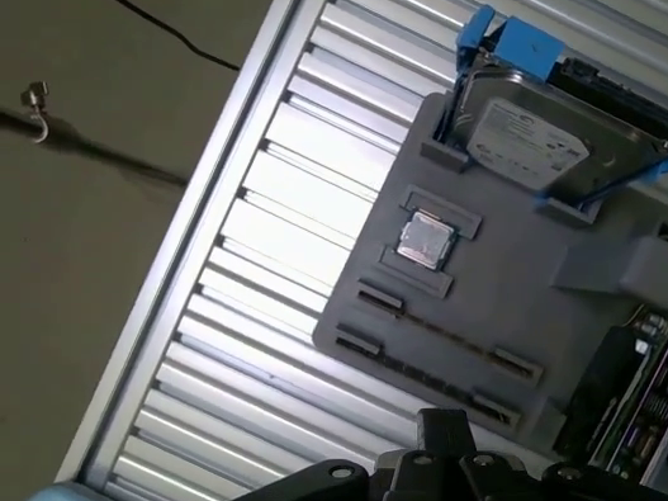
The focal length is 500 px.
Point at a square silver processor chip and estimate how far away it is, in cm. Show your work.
Location: (426, 239)
Opposite edges: (403, 228), (448, 251)
Size in the image = √((448 − 403)² + (251 − 228)²) = 51 px
True size ≈ 3.6 cm
Depth = focal length × true size / size in the image = 500 × 3.6 / 51 = 35.3 cm
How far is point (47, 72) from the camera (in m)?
1.132
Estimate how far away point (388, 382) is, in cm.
36.9
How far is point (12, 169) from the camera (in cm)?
112.4
